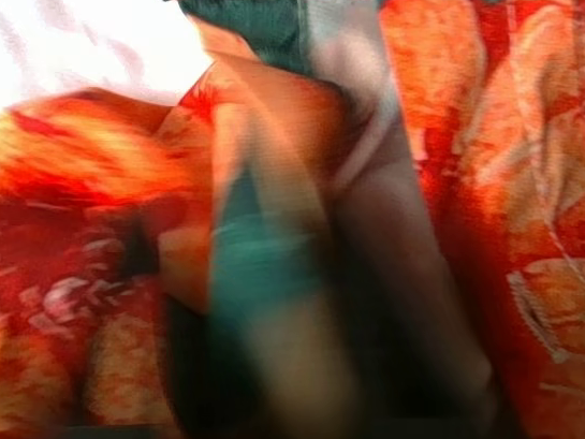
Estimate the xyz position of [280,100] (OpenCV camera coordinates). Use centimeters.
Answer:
(-0.3, -2.5, 14.8)

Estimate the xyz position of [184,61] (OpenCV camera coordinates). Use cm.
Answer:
(-2.8, -4.0, 17.4)

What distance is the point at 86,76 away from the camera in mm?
165

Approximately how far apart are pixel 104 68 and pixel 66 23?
0.050 ft

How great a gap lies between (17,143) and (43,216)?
0.02 m

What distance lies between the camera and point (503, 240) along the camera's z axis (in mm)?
148

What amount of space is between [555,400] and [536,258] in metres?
0.03

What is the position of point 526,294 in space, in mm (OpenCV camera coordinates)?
(45, 15, 146)

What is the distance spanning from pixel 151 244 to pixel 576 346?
8.4cm

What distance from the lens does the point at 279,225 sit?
0.389 ft

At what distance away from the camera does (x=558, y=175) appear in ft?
0.49

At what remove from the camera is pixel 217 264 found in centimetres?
11.5

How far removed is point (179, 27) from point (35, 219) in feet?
0.24

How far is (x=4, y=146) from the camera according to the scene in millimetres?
136

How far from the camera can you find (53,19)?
0.546 feet

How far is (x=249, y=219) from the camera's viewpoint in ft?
0.39

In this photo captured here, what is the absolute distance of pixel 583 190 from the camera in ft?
0.49
